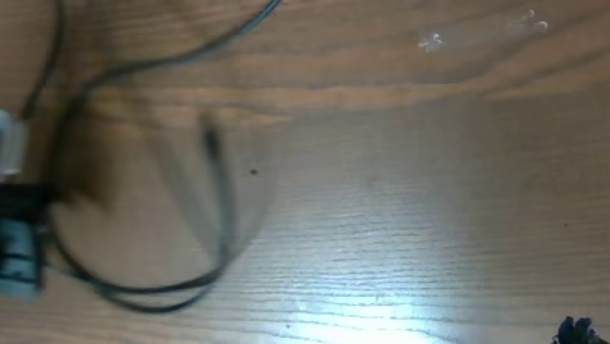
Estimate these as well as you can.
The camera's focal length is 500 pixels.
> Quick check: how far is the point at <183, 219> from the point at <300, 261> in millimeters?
104 millimeters
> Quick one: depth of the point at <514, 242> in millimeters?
340 millimeters
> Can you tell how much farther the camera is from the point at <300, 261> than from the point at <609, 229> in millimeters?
65 millimeters
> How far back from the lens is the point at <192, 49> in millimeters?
391 millimeters
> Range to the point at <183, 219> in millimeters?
411 millimeters
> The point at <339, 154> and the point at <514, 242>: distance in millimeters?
141 millimeters
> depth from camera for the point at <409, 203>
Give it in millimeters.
358 millimeters
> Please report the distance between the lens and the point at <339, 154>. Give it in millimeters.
369 millimeters
